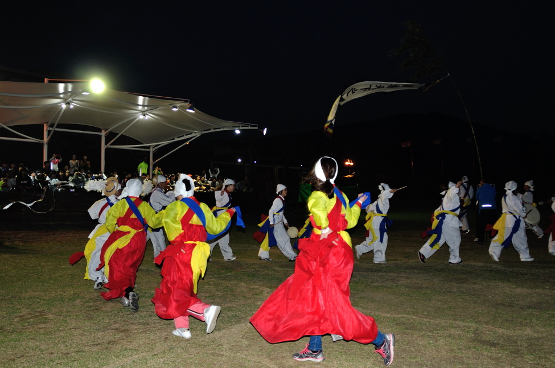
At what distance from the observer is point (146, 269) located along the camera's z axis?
775cm

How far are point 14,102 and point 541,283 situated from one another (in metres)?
14.7

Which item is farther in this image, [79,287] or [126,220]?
[79,287]

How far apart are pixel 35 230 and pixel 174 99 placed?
5.90 m

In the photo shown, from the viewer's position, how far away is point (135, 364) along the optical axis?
356 cm

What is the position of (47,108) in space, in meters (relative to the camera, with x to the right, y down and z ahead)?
(-7.95, -2.59, 15.05)

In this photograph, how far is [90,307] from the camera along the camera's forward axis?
525 centimetres

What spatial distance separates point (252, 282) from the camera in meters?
6.79

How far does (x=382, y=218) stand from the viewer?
8352 mm

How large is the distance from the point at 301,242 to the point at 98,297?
339cm

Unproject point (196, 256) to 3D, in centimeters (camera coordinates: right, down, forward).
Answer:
(-81, 73, 432)

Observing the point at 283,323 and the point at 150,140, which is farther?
the point at 150,140

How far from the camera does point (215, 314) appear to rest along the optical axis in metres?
4.18

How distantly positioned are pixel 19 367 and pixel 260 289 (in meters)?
3.40

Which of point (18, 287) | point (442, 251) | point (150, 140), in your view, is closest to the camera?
point (18, 287)

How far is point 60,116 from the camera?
15585 mm

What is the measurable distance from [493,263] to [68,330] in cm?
737

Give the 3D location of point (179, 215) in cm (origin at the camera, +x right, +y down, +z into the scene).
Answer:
(-99, 32, 434)

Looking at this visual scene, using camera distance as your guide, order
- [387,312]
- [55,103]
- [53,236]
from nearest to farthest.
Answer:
[387,312] < [53,236] < [55,103]

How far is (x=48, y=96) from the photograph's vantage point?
42.5 feet

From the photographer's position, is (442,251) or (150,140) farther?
(150,140)

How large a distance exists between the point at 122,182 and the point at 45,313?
11693 mm

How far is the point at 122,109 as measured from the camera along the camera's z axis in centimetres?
1598
